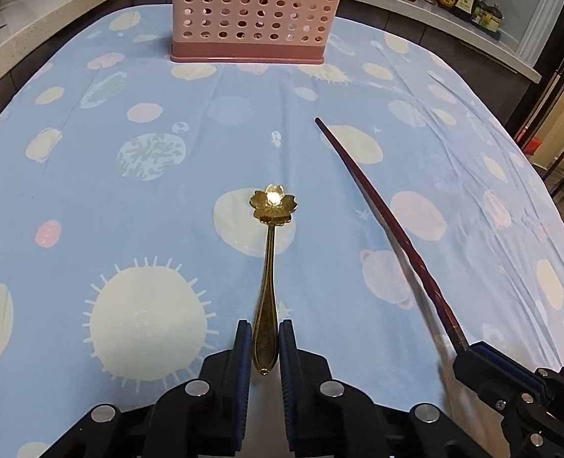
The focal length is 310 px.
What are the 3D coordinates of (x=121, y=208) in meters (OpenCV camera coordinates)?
(-0.097, -0.014, 0.171)

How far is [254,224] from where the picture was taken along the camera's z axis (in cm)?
18.2

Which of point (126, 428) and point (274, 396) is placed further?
point (274, 396)

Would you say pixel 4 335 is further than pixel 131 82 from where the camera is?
No

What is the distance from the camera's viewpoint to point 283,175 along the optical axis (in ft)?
0.690

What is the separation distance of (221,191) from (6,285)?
5.92 inches

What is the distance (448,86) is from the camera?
413 millimetres

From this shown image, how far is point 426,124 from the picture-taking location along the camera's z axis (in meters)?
0.302

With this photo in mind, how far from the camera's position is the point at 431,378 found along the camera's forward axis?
14.4 cm

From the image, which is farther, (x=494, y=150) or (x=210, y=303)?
(x=494, y=150)

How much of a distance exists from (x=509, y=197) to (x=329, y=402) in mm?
316

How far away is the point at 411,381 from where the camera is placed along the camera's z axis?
0.465 ft

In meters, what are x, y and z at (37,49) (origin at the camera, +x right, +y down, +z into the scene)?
(-0.344, -0.270, 0.282)

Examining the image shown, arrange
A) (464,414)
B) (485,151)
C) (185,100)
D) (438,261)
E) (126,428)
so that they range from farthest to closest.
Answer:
(485,151) > (185,100) > (438,261) > (464,414) > (126,428)

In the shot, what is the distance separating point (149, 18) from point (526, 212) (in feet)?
1.848

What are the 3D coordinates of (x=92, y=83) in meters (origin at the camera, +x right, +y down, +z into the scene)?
(-0.189, -0.152, 0.246)

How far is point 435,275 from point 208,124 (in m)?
0.199

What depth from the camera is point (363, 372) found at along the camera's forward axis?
5.57 inches

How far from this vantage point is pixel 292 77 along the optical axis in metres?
0.301

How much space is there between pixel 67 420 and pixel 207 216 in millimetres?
138

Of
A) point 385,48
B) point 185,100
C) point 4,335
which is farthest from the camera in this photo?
point 385,48

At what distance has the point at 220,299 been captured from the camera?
151 millimetres
